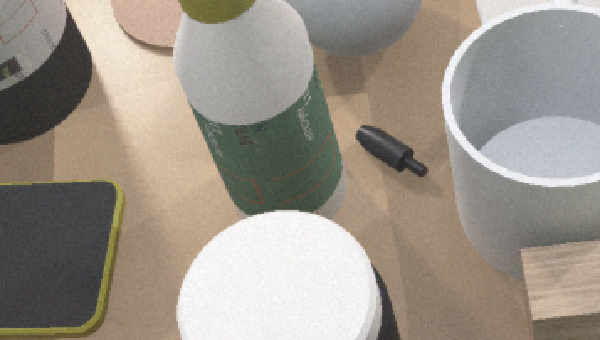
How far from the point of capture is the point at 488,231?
1.510ft

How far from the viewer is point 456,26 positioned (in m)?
0.553

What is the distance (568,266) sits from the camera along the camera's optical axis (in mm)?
429

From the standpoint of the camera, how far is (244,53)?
0.412 m

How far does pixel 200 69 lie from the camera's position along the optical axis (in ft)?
1.376

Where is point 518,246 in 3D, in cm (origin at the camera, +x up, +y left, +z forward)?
(-2.9, -8.4, 45.4)

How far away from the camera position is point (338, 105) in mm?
540

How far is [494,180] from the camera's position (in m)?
0.422

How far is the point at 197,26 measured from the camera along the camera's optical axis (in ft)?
1.344

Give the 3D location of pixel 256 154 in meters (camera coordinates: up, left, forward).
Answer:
(0.006, 0.017, 0.451)
